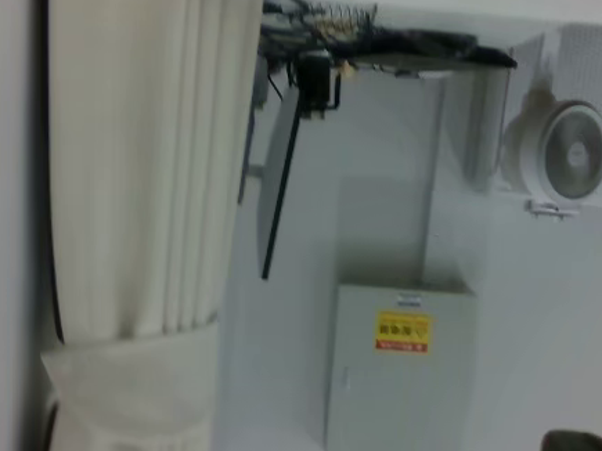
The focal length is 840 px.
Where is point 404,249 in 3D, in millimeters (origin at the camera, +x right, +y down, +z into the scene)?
(415, 97, 3358)

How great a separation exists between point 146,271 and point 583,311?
290.1 centimetres

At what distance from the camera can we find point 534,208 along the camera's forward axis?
332.0 centimetres

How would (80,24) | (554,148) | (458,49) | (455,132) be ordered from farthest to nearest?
(455,132)
(554,148)
(458,49)
(80,24)

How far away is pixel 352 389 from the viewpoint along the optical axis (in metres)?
3.397

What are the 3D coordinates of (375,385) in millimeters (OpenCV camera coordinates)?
(303, 650, 3390)

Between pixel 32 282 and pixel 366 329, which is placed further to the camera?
pixel 366 329

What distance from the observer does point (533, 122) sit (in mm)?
2981

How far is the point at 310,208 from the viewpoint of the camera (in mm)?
3363

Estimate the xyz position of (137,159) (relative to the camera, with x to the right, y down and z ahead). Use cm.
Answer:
(-14.2, -5.7, 73.3)

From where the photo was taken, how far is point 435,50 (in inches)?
65.20

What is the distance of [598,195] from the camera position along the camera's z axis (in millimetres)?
3116

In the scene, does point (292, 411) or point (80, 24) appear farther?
point (292, 411)

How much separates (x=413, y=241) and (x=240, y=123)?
8.445 feet

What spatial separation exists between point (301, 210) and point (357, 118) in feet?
1.400

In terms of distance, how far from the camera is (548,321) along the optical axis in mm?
3362

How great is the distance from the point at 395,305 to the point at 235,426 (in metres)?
0.840

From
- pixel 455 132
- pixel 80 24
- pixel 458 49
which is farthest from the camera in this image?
pixel 455 132

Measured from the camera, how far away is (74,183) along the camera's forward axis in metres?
0.722

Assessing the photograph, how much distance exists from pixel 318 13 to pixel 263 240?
1.539 feet

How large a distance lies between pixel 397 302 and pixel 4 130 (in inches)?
109.96

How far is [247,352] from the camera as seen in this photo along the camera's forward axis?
11.281 feet

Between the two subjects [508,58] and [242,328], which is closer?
[508,58]
